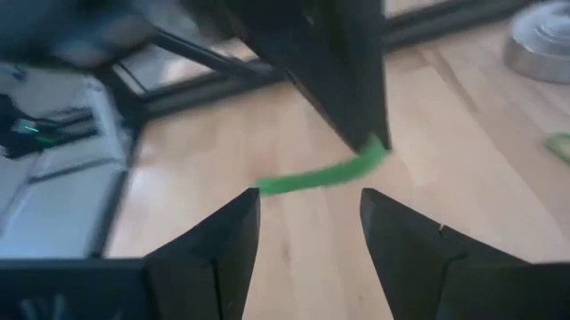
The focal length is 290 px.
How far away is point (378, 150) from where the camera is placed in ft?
0.333

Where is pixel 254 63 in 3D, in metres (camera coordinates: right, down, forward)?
(-0.051, -0.158, 0.484)

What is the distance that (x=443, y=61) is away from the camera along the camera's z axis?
0.410 metres

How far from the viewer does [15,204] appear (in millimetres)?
476

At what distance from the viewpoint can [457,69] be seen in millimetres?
392

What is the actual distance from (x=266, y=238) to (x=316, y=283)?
0.235 ft

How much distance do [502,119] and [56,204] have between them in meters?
0.621

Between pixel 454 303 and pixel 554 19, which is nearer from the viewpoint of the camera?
pixel 454 303

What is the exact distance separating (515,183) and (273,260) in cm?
24.5

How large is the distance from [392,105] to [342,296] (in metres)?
0.249

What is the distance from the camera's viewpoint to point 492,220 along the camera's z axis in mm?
260

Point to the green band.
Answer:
(321,174)

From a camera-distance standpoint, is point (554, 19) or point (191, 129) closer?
point (554, 19)

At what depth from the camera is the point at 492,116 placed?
1.082 feet

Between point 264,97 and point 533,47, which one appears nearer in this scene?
point 533,47

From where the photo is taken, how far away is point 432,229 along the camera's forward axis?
7.4 centimetres

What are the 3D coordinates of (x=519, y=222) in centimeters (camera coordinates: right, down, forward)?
(20.6, 5.7, 25.3)

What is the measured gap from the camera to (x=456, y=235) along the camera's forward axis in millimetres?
71
